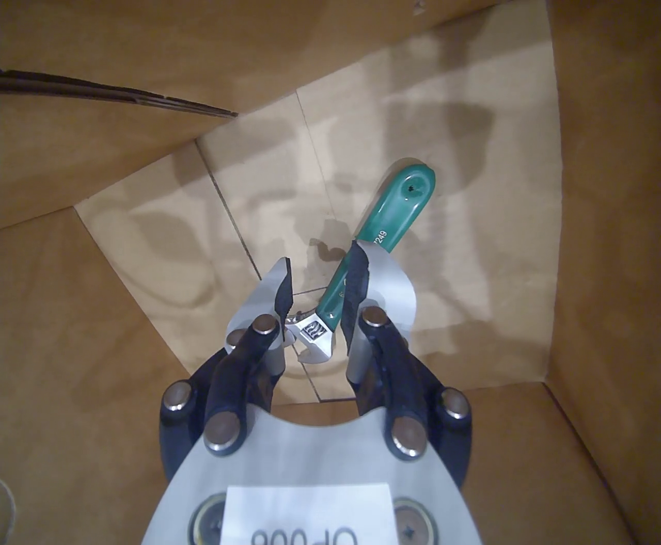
how far away is the spot at [500, 209] from the camera in this shot
In cm, please. Answer in a sentence.
The depth is 12.3 cm.

how far away is the spot at [308, 294] from the camera in this shot
In cm, please. Answer in a sentence.
The depth is 16.4 cm.

how far away is the spot at [531, 297] from the camera in this shot
In cm, please. Answer in a sentence.
The depth is 14.1 cm.

how far away is the spot at [309, 96] from the camera in this shot
In cm, please. Answer in a sentence.
The depth is 11.3 cm.

